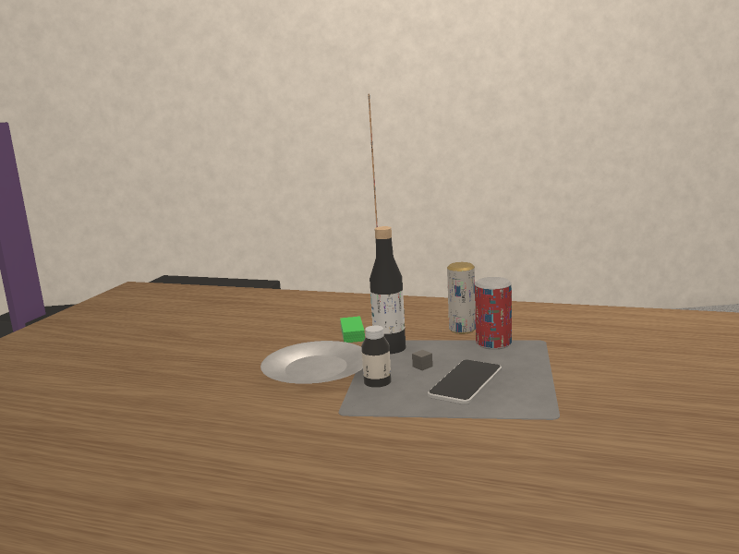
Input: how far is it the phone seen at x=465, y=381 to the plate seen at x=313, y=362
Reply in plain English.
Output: Roughly 0.29 m.
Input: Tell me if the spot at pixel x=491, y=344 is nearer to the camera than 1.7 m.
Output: yes
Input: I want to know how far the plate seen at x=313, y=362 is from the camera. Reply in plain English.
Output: Close to 1.31 m.
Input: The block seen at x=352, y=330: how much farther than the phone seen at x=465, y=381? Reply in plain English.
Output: 0.23 m.
